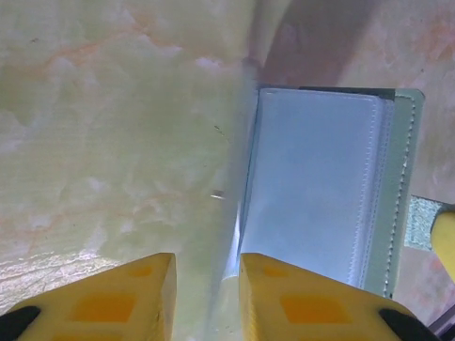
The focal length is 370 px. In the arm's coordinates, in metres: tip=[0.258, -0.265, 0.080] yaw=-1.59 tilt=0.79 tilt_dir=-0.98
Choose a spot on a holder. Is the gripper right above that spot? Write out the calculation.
Holder: at (321, 185)
Spot straight below the gripper: (100, 194)
Gap right in the picture ≈ 0.081 m
Gap up in the picture ≈ 0.001 m
Picture right, in the arm's axes = (cos(yaw), sin(yaw)) = (cos(-1.59), sin(-1.59)) = (-0.019, -1.000)
Picture up, in the arm's axes = (-sin(yaw), cos(yaw)) = (1.000, -0.019)
Move = gap right · picture right + gap up · picture up = 0.081 · (-0.019, -1.000) + 0.001 · (1.000, -0.019) = (-0.001, -0.081) m
Target = tip + move = (0.258, -0.265) + (-0.001, -0.081) = (0.257, -0.346) m
Length of the move = √((-0.001)² + (-0.081)²) = 0.081 m
Lined up (within 0.02 m)? 0.081 ≥ 0.02, so no
